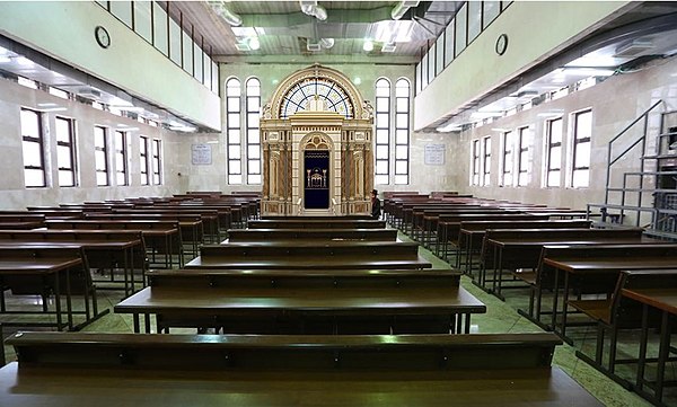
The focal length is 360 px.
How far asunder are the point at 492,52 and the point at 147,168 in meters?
11.3

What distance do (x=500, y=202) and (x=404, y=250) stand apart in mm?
7786

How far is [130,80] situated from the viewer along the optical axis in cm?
816

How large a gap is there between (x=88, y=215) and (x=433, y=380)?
620cm

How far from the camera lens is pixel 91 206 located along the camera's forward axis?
297 inches

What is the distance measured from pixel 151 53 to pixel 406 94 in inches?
384

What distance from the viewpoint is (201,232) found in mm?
6141

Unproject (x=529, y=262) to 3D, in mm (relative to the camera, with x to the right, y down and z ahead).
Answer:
(2133, 654, 4055)

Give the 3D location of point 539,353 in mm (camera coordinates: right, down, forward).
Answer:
(708, 527, 1277)

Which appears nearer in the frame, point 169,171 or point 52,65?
point 52,65

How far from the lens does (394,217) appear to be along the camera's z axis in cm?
1077

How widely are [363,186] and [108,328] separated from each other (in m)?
7.82

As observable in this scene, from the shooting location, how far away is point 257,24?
10.8 meters

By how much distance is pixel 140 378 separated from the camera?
121cm

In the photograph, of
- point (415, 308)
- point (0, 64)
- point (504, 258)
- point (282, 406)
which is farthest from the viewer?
point (0, 64)

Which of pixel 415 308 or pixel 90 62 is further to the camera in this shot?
pixel 90 62

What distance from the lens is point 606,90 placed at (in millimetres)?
6988

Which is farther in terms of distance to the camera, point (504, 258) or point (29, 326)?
point (504, 258)

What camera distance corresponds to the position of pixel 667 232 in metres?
4.84

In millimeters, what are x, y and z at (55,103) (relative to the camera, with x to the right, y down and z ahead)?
(-6401, -2274, 8234)

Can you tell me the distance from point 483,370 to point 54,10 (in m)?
8.00

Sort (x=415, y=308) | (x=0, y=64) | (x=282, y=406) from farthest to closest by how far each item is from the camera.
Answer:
(x=0, y=64), (x=415, y=308), (x=282, y=406)

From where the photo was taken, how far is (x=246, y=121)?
49.6ft
